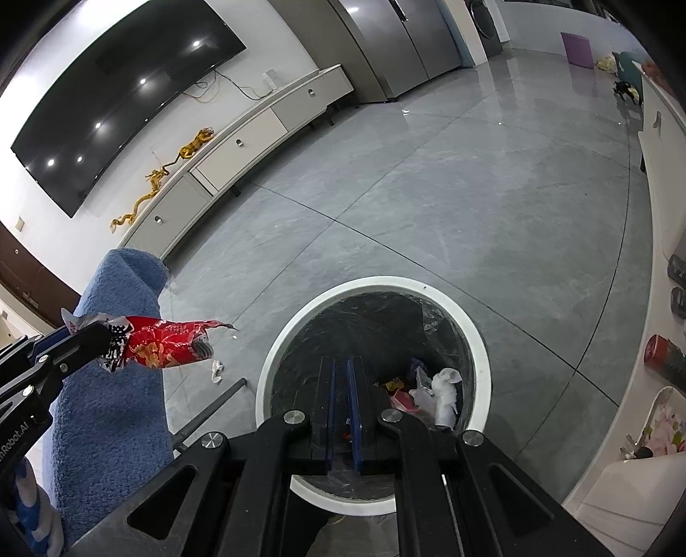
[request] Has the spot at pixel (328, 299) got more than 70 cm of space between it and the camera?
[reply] No.
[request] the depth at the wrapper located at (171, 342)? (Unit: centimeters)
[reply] About 10.7 cm.
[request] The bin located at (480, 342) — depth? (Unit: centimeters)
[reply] About 20.6 cm.
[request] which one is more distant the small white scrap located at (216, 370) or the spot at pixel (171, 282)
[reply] The spot at pixel (171, 282).
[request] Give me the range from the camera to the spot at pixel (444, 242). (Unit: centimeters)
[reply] About 61.1 cm.
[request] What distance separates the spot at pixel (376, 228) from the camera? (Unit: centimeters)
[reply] About 75.1 cm.
